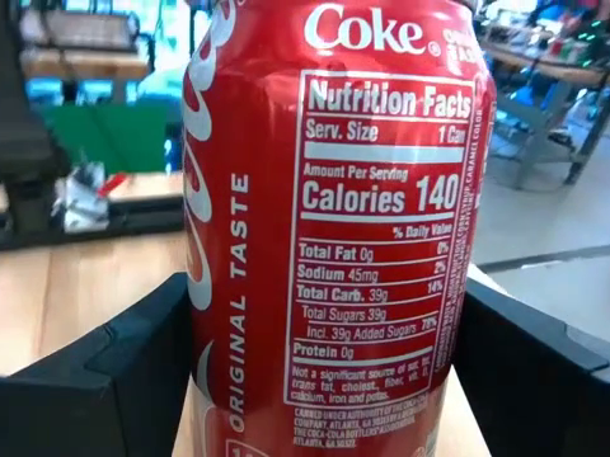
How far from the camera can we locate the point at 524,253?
232.0 cm

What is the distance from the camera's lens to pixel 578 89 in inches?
109.67

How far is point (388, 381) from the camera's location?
0.078 m

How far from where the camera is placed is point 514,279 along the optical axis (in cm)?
211.4

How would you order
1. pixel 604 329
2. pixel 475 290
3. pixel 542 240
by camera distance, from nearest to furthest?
pixel 475 290 → pixel 604 329 → pixel 542 240

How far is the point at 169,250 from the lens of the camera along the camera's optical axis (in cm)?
54.9

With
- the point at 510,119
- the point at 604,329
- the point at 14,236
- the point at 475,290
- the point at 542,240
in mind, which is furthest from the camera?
the point at 510,119

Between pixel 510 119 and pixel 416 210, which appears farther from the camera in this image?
pixel 510 119

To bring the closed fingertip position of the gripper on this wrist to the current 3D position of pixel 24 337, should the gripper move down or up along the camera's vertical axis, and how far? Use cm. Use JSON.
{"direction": "down", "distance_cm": 9.0}

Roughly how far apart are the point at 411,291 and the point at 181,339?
48mm

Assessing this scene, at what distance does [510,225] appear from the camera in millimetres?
2583

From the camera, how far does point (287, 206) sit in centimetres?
6.9

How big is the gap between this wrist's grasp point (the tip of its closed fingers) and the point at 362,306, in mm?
37

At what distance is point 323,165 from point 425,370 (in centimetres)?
4.6

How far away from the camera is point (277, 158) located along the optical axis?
6.7 cm

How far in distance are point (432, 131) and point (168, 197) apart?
0.602 m

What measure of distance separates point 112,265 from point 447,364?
49.7cm

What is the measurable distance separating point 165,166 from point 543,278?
1.924 metres

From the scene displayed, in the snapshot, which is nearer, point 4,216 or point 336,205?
point 336,205

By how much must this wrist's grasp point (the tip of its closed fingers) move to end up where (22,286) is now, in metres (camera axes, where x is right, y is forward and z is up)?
(-0.328, 0.344, -0.048)

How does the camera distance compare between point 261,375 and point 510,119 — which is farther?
point 510,119

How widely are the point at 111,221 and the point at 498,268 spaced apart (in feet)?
6.763

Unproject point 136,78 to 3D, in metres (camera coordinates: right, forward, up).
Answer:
(-0.562, 1.344, 0.503)

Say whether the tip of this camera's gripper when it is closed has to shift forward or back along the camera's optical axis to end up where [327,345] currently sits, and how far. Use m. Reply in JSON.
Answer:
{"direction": "back", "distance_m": 0.035}

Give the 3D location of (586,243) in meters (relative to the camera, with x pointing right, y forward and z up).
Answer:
(1.686, 2.507, -0.087)

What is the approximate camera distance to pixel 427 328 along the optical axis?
0.079 meters

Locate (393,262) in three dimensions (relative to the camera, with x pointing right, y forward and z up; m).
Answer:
(0.015, 0.072, -0.006)
